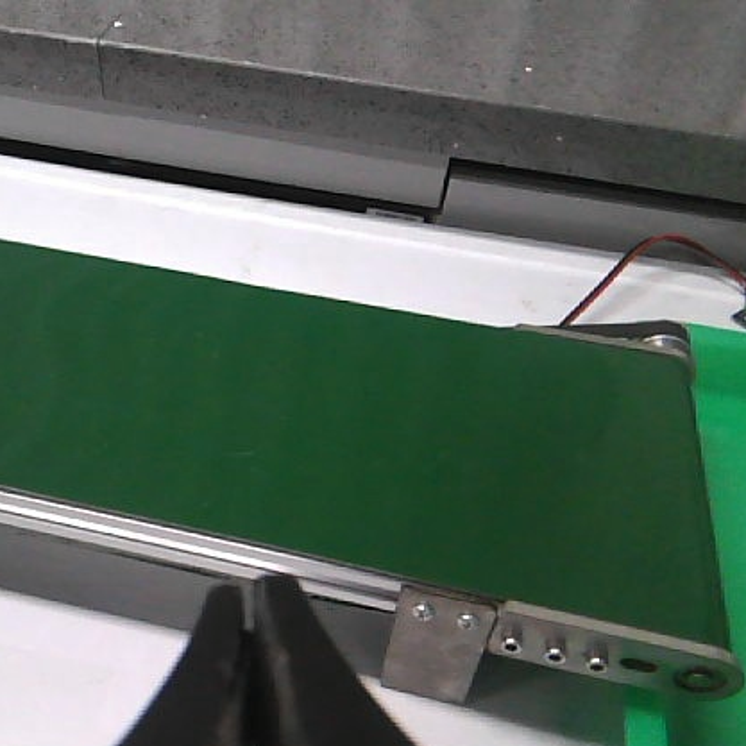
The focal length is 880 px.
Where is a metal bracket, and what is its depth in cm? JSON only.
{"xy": [442, 630], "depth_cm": 31.7}
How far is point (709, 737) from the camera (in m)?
0.343
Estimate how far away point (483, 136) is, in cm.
52.4
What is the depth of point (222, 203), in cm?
59.7
